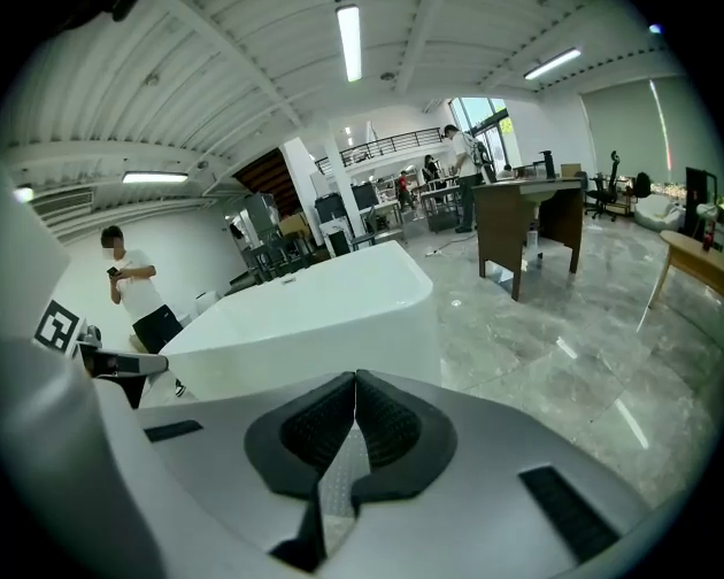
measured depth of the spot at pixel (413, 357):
476 mm
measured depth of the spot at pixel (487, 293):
1143 mm
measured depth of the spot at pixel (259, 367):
502 mm
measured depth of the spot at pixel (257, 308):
1074 mm
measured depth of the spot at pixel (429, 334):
449 mm
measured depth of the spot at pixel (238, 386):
575 mm
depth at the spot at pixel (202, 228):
3144 mm
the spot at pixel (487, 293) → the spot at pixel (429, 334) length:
1031 mm
